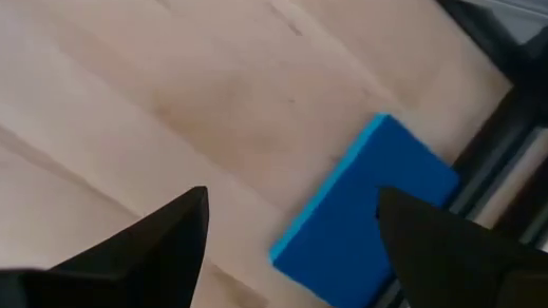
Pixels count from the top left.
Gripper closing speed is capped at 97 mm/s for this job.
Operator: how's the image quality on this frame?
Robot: It's soft and a bit blurry, with the gripper fingers showing up very dark.
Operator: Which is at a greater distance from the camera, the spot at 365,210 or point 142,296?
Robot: The spot at 365,210
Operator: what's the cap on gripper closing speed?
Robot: 97 mm/s
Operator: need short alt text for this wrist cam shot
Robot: Open gripper over a blue block-like object on wood
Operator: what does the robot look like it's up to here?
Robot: The gripper looks to be lining up with a flat blue rectangular object on a wood surface, possibly to grasp it.
